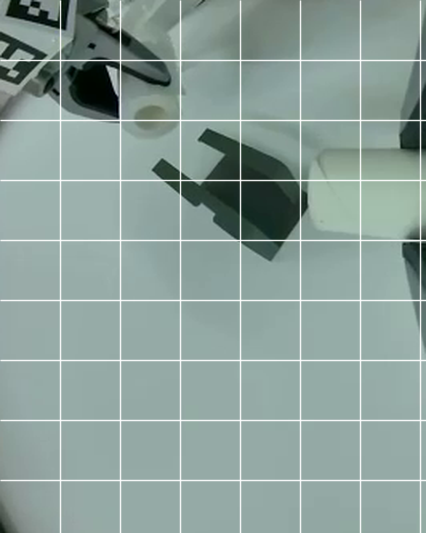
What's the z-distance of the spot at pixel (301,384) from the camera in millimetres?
Its depth is about 247 millimeters.
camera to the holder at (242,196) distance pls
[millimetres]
It's roughly 327 millimeters from the lens.
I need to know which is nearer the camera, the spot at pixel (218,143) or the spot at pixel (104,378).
The spot at pixel (218,143), I think.
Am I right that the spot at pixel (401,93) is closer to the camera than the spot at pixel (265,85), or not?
yes
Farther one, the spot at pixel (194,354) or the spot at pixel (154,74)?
the spot at pixel (194,354)
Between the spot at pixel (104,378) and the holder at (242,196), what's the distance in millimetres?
It's about 360 millimeters.
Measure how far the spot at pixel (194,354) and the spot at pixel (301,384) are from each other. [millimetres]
Estimated: 136 millimeters.
